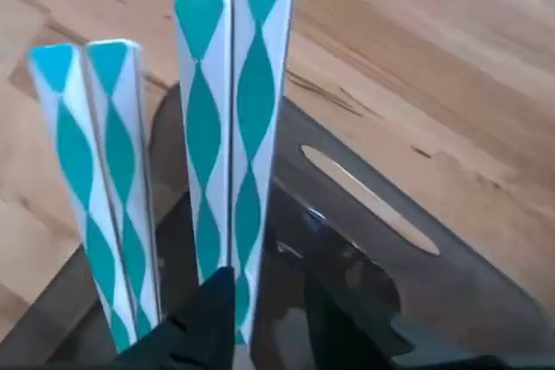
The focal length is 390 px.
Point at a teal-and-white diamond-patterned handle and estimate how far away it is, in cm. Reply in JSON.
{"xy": [53, 60], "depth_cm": 11.5}
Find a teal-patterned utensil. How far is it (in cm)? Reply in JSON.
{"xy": [255, 145], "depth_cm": 10.7}
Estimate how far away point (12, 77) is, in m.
0.20
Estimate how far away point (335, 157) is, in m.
0.19
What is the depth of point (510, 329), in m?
0.19
